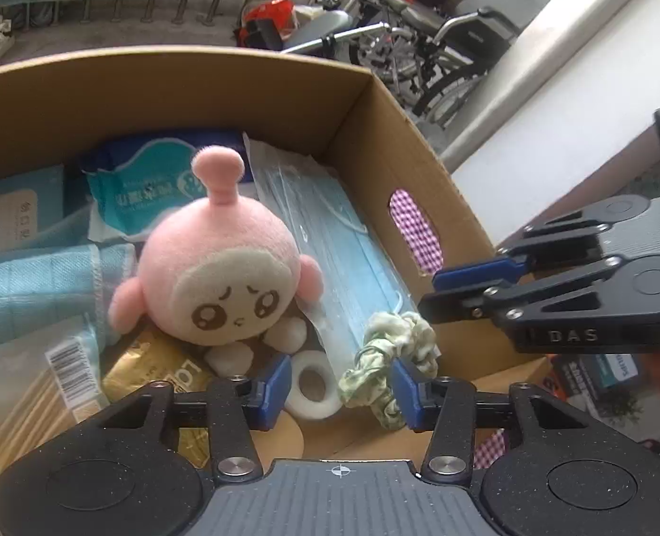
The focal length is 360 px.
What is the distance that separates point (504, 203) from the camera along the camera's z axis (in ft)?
2.960

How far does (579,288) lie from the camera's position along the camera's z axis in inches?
4.58

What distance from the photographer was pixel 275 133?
0.307 m

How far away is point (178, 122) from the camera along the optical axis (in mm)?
240

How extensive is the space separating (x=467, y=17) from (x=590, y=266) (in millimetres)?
1054

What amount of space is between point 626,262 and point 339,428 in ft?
0.649

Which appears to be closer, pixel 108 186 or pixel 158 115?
pixel 108 186

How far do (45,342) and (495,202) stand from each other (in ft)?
3.371

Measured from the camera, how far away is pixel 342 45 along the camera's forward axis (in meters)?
0.832

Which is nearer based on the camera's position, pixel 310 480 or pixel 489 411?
pixel 310 480

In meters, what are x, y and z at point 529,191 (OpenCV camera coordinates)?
(0.528, -0.209, 0.832)

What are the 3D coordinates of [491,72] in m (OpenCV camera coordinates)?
(0.497, -0.617, 0.918)

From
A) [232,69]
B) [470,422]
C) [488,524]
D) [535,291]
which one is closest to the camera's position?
[488,524]

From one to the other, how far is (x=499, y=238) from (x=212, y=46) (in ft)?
4.172

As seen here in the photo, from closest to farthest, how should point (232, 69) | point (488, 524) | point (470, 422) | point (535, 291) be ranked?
point (488, 524) → point (470, 422) → point (535, 291) → point (232, 69)

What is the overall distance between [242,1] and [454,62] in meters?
0.979

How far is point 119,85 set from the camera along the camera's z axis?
0.603 feet

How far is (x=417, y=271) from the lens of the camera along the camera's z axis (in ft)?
0.980

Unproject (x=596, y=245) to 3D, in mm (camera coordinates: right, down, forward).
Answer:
(129, -12, 138)

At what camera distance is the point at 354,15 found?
3.731 feet

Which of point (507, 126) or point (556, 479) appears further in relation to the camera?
point (507, 126)

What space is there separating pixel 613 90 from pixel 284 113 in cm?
82.0

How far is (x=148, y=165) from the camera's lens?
0.216 meters
